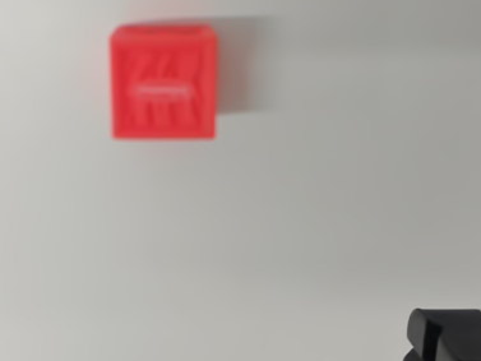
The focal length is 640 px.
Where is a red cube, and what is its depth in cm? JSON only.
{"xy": [162, 64], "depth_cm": 32.4}
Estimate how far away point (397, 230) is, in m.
0.401
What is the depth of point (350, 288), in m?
0.412
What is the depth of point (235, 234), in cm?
40.3
